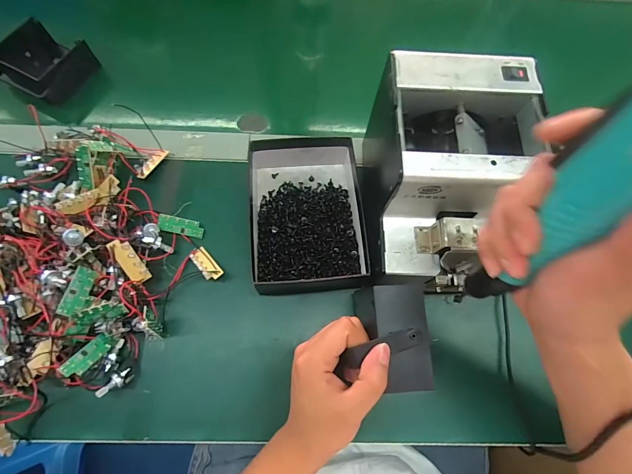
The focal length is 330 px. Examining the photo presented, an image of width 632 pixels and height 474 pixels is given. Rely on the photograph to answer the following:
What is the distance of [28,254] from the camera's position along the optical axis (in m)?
0.319

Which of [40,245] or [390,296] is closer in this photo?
[390,296]

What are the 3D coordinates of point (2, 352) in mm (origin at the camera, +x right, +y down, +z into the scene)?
(-272, 100, 289)

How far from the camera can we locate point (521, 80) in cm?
27.4

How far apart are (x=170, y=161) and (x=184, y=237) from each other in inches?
4.06

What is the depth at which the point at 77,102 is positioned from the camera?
45.3 cm

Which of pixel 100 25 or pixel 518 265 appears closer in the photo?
pixel 518 265

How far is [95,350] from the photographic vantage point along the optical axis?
30.1cm

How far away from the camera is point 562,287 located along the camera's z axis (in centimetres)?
17.0

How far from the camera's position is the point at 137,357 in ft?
1.073

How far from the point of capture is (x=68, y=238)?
308 millimetres

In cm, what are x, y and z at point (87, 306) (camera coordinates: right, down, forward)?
(-20.7, 6.3, 30.1)

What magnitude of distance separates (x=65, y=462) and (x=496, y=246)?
102.8 centimetres

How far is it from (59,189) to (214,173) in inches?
6.44

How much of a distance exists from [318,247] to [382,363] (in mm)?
148

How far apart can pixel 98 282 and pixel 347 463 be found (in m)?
0.336

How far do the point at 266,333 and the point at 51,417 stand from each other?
0.206 meters

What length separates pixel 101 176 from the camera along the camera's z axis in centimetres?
35.5

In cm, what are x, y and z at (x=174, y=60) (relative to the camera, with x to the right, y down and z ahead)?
(-30.0, -37.4, 70.7)

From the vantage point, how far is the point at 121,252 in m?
0.320

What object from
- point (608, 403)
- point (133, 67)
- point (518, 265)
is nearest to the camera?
point (518, 265)

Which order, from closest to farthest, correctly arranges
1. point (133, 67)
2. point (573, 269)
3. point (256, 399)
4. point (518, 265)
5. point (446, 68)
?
1. point (573, 269)
2. point (518, 265)
3. point (446, 68)
4. point (256, 399)
5. point (133, 67)

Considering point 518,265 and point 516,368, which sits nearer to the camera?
point 518,265
